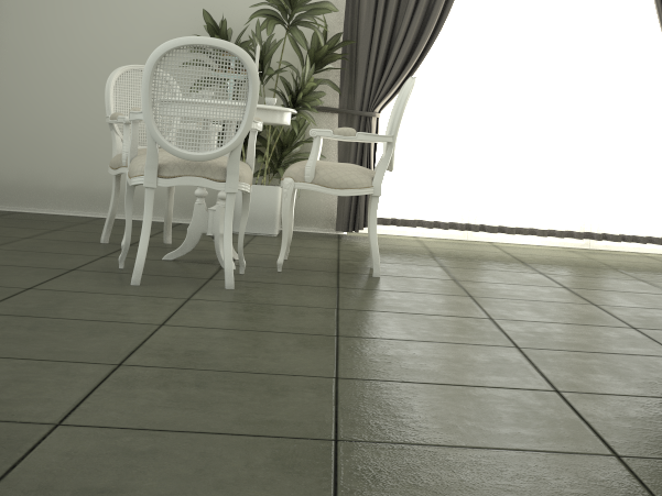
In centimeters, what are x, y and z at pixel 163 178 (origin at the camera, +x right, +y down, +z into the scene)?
(-71, -30, 421)

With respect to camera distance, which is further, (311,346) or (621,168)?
(621,168)

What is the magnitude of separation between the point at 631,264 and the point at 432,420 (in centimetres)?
475

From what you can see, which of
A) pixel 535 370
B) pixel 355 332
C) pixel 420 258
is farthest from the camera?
pixel 420 258

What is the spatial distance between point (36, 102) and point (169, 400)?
5.61 m

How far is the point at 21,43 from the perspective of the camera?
7.45 m

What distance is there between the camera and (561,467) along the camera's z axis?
6.75 ft

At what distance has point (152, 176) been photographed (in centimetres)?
419

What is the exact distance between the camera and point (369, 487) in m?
1.88

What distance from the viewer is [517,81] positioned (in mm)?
7427

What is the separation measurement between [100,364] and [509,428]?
1115 mm

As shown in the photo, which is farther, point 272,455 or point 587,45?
point 587,45

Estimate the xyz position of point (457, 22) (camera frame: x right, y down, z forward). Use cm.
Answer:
(98, -174, 736)

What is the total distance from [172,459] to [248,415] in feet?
1.19

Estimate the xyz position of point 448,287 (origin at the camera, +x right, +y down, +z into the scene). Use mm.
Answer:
(581, 193, 4820)

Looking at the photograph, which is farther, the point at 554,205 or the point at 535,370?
the point at 554,205

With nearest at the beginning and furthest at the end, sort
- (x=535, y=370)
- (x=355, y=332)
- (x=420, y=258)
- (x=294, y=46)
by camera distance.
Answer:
(x=535, y=370), (x=355, y=332), (x=420, y=258), (x=294, y=46)

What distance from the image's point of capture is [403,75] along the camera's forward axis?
7.14 m

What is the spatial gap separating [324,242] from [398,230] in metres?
1.18

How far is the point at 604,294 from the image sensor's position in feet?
16.3

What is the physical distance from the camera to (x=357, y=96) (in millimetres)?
7214

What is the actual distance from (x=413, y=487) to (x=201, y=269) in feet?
10.1

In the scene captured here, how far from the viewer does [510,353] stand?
324cm
